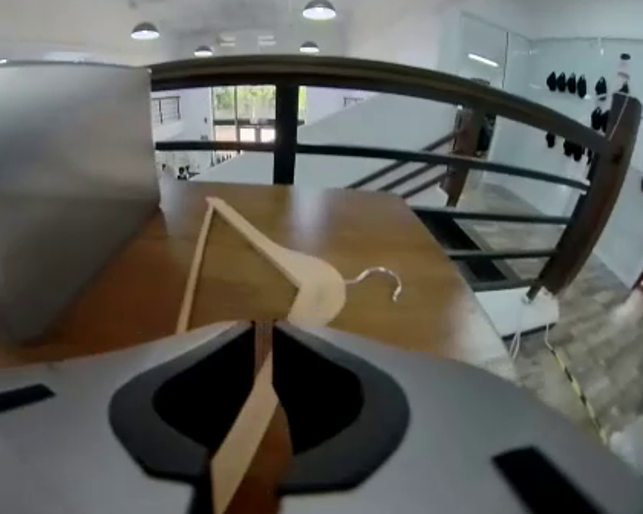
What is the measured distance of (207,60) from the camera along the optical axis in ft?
1.276

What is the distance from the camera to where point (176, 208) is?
1.124ft

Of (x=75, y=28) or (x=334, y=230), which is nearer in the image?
(x=334, y=230)

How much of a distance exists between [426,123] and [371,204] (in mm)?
2097

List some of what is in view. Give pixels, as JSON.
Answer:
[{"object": "hanger", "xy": [294, 271]}, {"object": "container", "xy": [26, 179]}]

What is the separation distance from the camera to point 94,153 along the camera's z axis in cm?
15.3

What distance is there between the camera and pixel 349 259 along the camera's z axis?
0.300 meters

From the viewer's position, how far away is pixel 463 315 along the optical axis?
0.816ft

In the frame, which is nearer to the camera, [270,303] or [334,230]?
[270,303]

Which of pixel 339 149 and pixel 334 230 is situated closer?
pixel 334 230

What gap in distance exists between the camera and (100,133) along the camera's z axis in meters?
0.153

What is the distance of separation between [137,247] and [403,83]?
2.191 feet

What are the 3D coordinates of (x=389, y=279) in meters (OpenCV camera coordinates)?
(0.080, 0.027, 0.282)

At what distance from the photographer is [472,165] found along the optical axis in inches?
26.15

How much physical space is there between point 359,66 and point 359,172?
1728 mm

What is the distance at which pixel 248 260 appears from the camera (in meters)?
0.271

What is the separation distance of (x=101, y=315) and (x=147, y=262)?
89mm

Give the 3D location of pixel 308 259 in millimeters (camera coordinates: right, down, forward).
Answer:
(-16, 3, 289)
